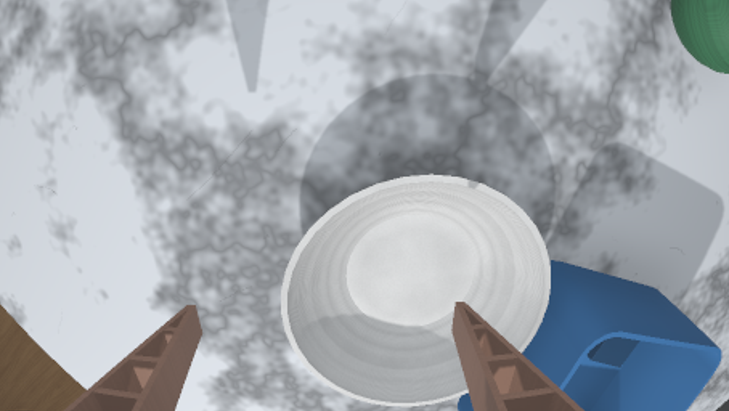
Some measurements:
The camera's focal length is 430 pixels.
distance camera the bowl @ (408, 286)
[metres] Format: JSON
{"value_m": 0.226}

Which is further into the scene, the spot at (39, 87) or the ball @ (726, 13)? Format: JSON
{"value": "spot at (39, 87)"}

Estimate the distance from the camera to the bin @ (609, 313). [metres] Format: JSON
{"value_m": 0.178}

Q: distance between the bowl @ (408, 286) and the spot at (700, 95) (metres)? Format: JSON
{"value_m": 0.214}

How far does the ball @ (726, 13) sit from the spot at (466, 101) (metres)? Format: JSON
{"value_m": 0.139}

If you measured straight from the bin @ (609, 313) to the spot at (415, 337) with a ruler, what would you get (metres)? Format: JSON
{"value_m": 0.108}

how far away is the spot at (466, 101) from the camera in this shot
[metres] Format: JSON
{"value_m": 0.198}

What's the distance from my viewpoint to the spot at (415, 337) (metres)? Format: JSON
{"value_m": 0.234}

